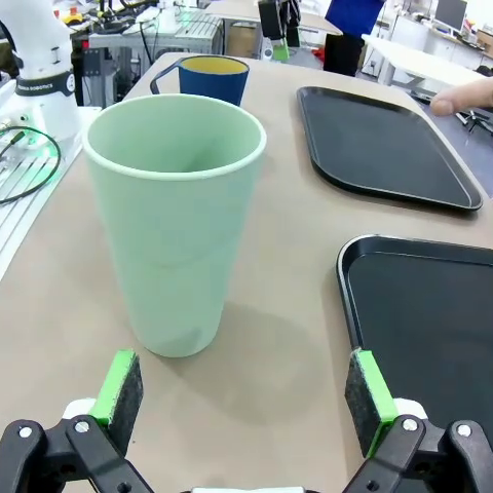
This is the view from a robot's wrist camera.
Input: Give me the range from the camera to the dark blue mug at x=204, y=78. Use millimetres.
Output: 352 millimetres
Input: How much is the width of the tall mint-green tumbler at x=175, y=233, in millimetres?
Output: 73 millimetres
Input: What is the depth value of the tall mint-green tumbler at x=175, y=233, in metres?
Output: 0.162 metres
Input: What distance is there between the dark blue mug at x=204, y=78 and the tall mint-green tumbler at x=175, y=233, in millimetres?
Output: 256 millimetres
